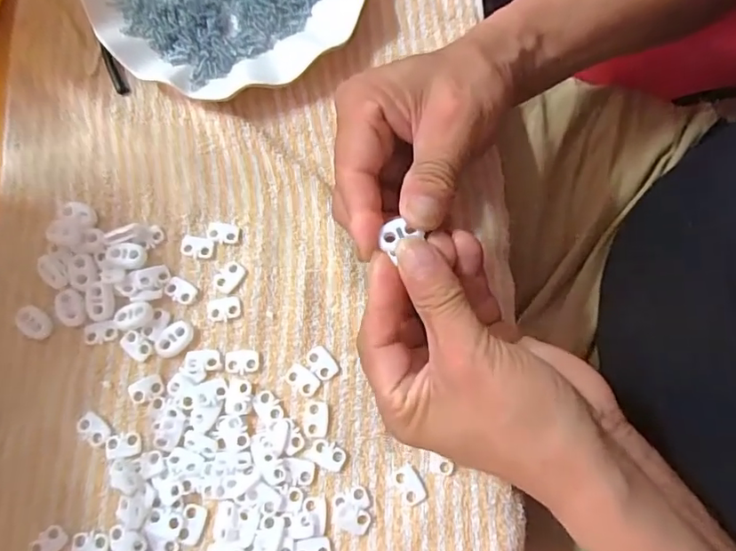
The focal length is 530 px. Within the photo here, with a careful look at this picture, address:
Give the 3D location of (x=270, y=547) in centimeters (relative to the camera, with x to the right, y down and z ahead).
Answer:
(-4.8, 13.5, 26.1)

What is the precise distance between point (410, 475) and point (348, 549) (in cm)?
4.7

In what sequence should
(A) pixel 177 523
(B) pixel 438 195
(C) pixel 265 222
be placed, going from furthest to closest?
(C) pixel 265 222 > (A) pixel 177 523 > (B) pixel 438 195

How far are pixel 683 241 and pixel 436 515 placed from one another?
0.25m

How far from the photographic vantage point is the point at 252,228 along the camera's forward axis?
0.32 meters

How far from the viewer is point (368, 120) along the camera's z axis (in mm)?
243

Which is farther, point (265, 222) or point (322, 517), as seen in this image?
point (265, 222)

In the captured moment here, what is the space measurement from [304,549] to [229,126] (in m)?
0.24

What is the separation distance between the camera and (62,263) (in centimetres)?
30.4

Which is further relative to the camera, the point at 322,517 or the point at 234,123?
the point at 234,123

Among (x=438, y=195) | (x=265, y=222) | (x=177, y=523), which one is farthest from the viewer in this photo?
(x=265, y=222)

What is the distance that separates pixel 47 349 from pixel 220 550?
0.15m

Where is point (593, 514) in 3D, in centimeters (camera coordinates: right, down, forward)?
(8.8, 9.3, 20.7)

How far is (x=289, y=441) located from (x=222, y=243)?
4.74 inches

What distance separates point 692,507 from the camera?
0.730ft

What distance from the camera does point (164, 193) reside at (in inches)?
12.75

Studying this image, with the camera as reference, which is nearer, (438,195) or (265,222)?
(438,195)

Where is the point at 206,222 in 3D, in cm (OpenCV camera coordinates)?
(-9.7, -3.2, 31.8)

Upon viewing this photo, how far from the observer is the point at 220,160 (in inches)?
13.05

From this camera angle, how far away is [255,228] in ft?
1.04

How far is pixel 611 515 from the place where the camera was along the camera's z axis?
0.20m

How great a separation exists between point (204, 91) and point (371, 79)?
0.13 m

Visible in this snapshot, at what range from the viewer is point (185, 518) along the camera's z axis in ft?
0.88
